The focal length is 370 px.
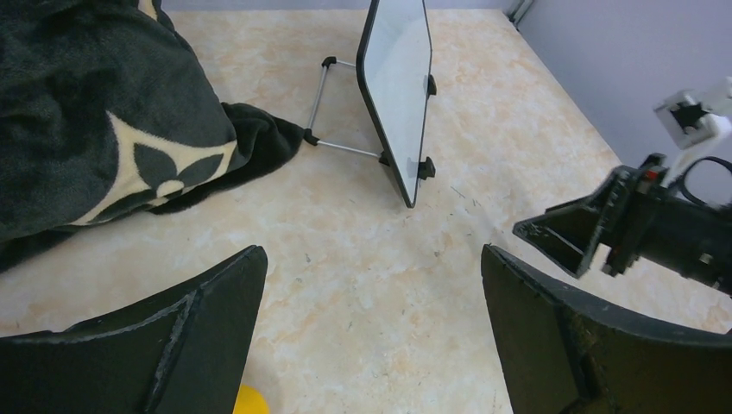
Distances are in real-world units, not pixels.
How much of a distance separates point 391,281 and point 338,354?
96 mm

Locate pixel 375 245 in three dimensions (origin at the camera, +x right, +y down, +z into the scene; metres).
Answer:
(0.003, 0.044, 0.427)

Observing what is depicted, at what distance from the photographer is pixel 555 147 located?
624 millimetres

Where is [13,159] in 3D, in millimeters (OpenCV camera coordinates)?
(-220, -30, 227)

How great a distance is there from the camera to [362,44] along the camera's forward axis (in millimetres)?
284

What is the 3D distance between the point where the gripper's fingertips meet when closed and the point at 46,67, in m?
0.226

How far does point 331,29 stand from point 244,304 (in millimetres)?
559

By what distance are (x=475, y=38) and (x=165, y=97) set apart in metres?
0.595

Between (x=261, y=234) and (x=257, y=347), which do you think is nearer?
(x=257, y=347)

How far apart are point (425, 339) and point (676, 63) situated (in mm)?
633

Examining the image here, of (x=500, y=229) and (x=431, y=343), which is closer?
(x=431, y=343)

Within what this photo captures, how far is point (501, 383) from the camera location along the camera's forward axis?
395 millimetres

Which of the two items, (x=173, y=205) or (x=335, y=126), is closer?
(x=173, y=205)

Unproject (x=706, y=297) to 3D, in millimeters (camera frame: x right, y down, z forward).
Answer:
(513, 139, 564)

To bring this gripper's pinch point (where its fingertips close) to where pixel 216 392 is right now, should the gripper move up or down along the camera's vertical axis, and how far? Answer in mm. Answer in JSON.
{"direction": "down", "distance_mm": 33}

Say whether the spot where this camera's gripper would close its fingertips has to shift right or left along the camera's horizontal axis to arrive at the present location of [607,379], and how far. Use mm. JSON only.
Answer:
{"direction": "right", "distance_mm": 44}

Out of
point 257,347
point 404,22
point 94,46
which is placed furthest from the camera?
point 404,22

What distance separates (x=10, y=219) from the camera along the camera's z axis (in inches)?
9.54

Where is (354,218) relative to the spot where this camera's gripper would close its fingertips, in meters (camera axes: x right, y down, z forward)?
(-0.021, -0.006, 0.286)

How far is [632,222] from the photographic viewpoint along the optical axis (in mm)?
297

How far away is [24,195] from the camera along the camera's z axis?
24.0 centimetres

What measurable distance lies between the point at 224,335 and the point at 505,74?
70.0cm

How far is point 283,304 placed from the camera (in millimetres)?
364

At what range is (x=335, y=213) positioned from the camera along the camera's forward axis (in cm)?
43.1

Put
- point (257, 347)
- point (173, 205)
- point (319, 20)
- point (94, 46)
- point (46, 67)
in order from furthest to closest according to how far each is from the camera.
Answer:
point (319, 20), point (173, 205), point (257, 347), point (94, 46), point (46, 67)

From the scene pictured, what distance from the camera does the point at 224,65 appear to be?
48.3 centimetres

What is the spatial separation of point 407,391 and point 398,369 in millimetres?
21
